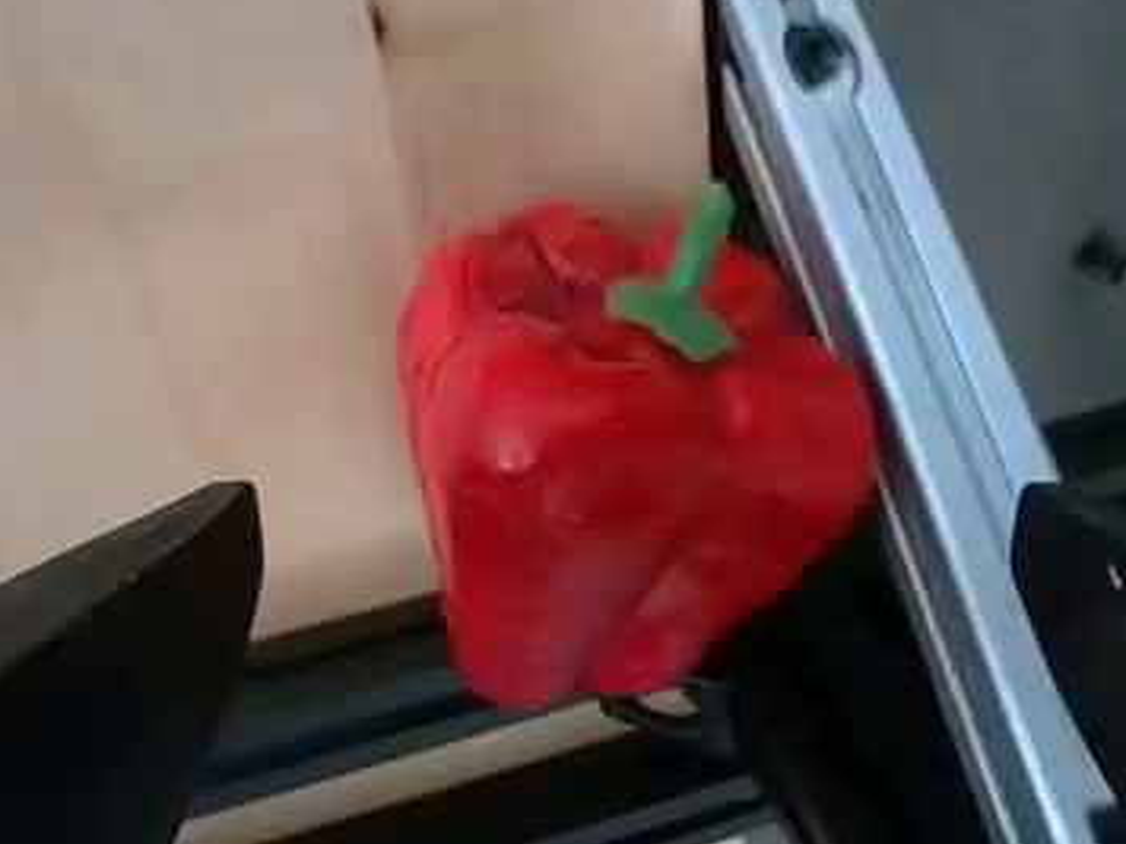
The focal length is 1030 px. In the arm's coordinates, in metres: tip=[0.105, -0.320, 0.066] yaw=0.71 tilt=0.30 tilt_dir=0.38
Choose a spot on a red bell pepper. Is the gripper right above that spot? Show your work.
Red bell pepper: at (613, 458)
Going straight down, the gripper lands at: (556, 389)
Error right in the image ≈ 0.007 m
Error up in the image ≈ -0.009 m
Image right, in the arm's axes = (cos(yaw), sin(yaw)) = (cos(0.71), sin(0.71)) = (0.758, 0.652)
Image up, in the arm's axes = (-sin(yaw), cos(yaw)) = (-0.652, 0.758)
Move = error right × image right + error up × image up = 0.007 × (0.758, 0.652) + (-0.009) × (-0.652, 0.758) = (0.011, -0.002) m
Goal = tip + move = (0.105, -0.320) + (0.011, -0.002) = (0.116, -0.322) m
Distance to move = √(0.011² + (-0.002)²) = 0.011 m
Lined up (within 0.02 m)? 0.011 < 0.02, so yes
